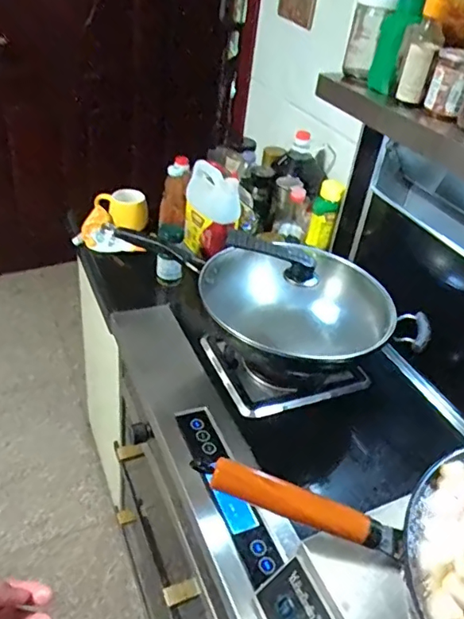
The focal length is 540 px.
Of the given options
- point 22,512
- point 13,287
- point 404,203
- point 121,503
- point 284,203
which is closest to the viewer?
point 404,203

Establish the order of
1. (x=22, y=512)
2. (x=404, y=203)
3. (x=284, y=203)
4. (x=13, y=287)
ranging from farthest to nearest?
(x=13, y=287), (x=22, y=512), (x=284, y=203), (x=404, y=203)

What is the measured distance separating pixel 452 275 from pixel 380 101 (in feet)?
1.316

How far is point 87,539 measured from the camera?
148.1cm

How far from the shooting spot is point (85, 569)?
1.424 m

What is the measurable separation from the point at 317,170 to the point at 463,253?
365mm

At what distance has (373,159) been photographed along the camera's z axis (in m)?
0.989

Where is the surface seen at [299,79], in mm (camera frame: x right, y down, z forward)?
(173, -593, 1372)

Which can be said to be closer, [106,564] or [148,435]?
[148,435]

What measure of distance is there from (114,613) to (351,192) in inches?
45.71

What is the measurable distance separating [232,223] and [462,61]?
20.42 inches

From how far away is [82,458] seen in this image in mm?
1669

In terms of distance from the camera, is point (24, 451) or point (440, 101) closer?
point (440, 101)

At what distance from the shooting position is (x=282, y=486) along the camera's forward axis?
51.1 centimetres

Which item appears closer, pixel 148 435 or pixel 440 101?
pixel 440 101

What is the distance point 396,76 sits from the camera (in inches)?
31.55

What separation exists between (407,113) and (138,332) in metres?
0.637

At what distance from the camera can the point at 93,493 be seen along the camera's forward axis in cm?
158.0

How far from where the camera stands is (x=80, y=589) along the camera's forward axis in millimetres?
1389

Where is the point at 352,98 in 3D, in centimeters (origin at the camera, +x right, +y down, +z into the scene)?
(20.6, -36.2, 91.4)

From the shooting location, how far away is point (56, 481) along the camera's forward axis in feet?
5.297

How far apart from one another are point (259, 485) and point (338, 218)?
73.4cm

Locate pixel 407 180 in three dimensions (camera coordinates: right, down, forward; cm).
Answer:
(33.6, -24.6, 102.2)
